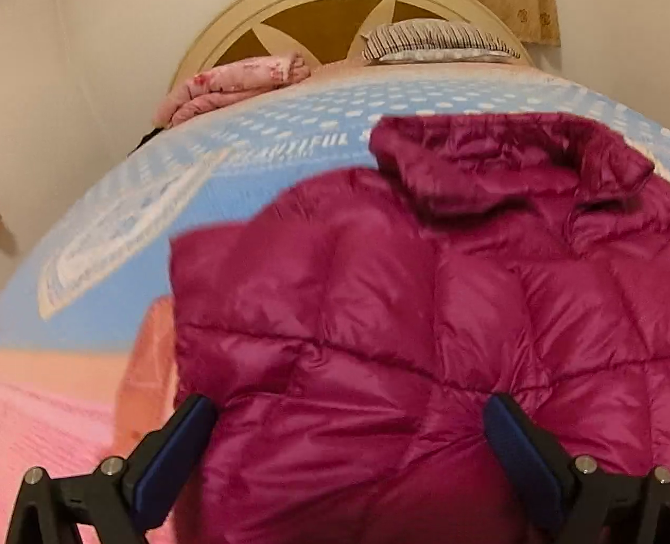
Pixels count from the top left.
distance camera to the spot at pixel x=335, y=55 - 1.273 m
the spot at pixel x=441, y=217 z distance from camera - 0.171 m
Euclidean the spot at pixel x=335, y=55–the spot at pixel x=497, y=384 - 1.577 m
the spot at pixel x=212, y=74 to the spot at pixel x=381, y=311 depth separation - 0.796 m
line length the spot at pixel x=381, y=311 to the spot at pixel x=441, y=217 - 0.087 m
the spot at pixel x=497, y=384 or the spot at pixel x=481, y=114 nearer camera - the spot at pixel x=497, y=384
